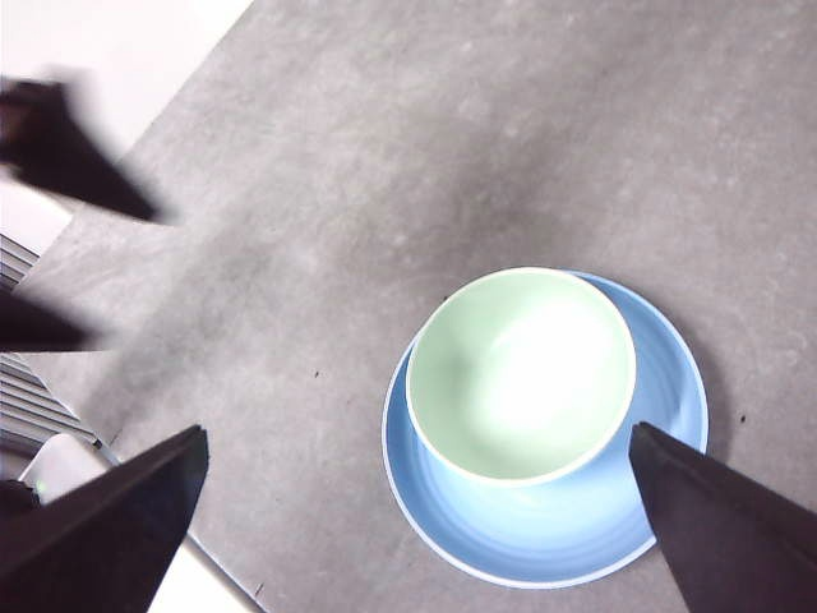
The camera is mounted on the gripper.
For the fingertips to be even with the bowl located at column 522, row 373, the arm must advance 24.5 cm.
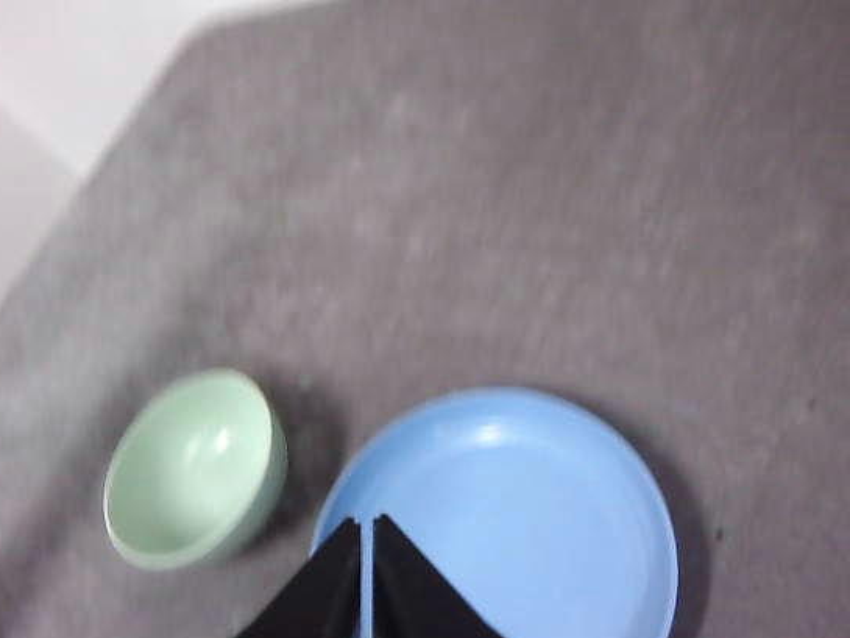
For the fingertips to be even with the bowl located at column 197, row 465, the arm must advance 36.2 cm.
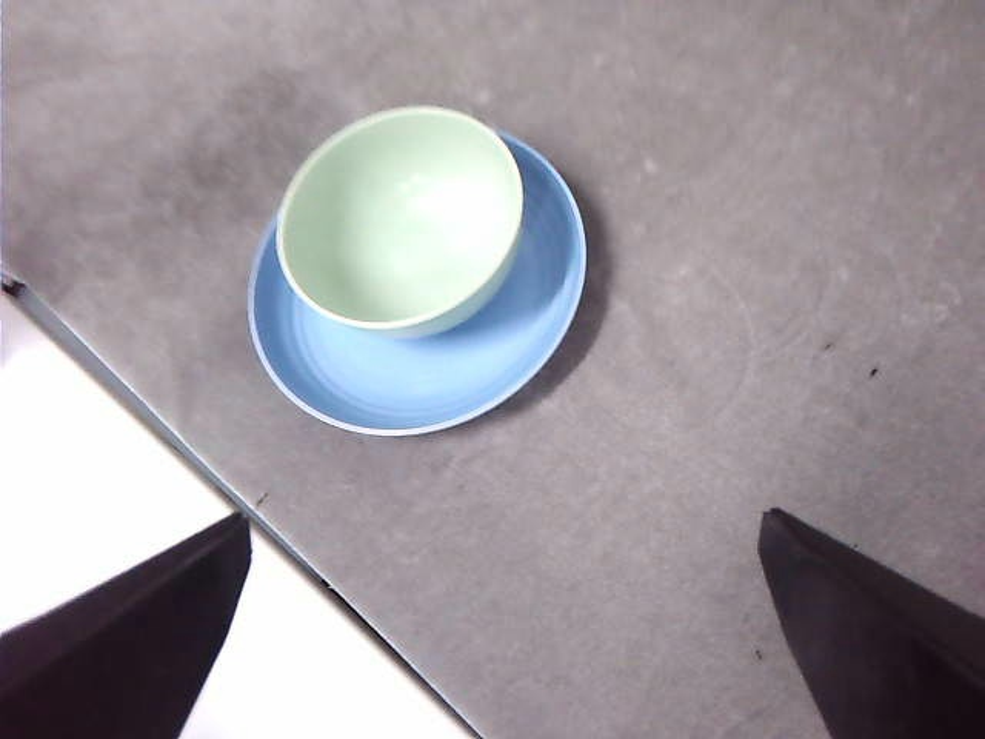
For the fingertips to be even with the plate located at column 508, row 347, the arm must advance 25.9 cm.
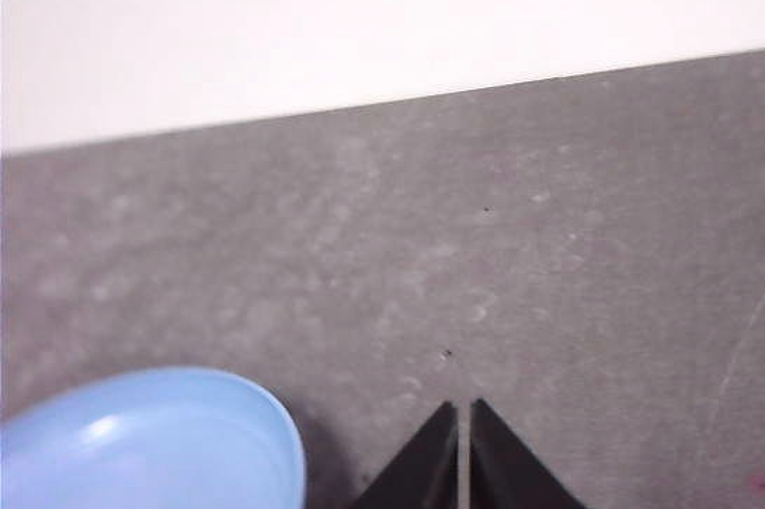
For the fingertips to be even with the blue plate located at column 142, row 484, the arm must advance 13.2 cm.
